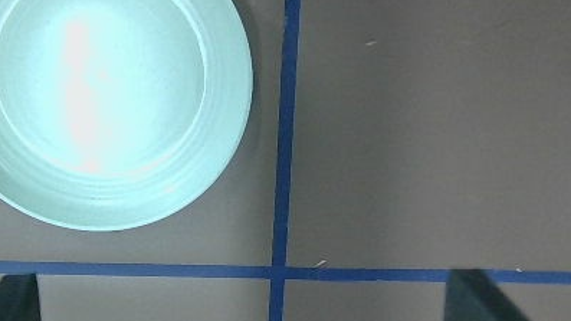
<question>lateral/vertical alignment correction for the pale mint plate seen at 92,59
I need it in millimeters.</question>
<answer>81 mm to the left and 21 mm up</answer>
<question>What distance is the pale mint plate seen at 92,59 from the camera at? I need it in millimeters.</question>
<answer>428 mm</answer>
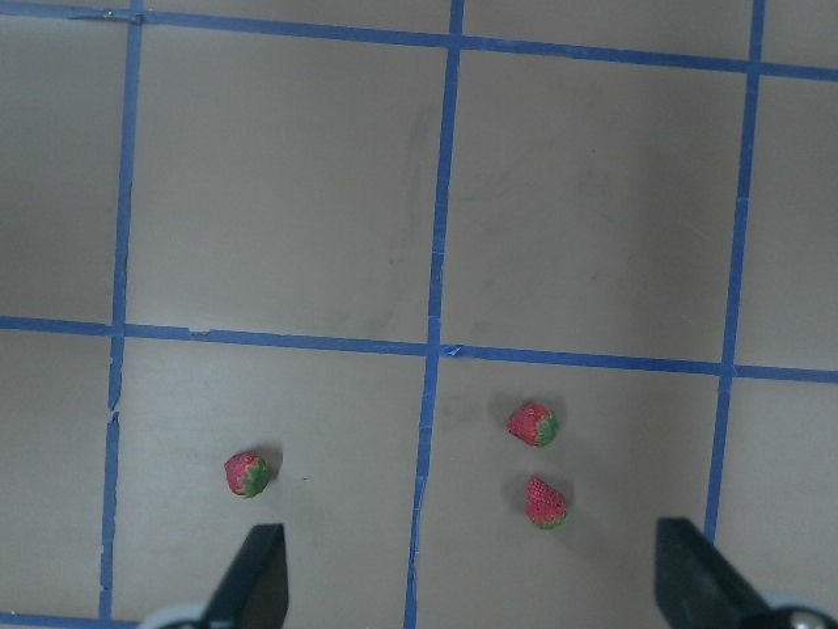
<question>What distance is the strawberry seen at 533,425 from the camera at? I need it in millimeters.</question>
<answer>458 mm</answer>
